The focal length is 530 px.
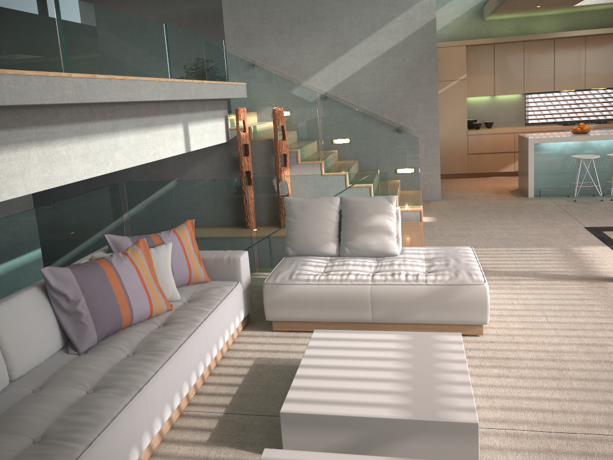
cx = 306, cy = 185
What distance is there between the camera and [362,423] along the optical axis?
242 cm

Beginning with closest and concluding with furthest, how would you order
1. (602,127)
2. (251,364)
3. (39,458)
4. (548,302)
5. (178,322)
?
1. (39,458)
2. (178,322)
3. (251,364)
4. (548,302)
5. (602,127)

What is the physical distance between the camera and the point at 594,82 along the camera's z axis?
9633mm

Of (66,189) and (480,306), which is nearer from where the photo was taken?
(480,306)

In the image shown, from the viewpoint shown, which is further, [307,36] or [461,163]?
[461,163]

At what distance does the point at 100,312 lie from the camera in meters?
3.02

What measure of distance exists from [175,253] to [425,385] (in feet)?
6.51

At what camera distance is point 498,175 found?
10.1 meters

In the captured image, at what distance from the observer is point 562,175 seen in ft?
26.3

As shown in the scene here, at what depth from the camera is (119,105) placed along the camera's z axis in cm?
459

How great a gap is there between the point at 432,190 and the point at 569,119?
3.99m

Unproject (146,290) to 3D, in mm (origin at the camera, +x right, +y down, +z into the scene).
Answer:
(-989, 646, 3266)

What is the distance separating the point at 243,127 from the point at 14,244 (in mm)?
3703

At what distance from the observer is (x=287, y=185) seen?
5.14 metres

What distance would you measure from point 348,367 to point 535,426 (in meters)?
0.97

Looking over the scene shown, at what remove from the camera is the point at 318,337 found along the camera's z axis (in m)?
3.25

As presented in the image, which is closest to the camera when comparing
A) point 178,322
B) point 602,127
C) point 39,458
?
point 39,458

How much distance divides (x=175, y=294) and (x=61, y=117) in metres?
1.53

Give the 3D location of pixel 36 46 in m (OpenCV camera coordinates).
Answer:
(-1.78, -0.92, 3.49)

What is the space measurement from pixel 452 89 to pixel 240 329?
7.35 meters

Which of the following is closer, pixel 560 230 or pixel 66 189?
pixel 560 230

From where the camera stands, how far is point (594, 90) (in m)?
10.1

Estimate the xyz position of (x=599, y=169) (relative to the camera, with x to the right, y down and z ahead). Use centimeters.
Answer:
(438, -24, 791)
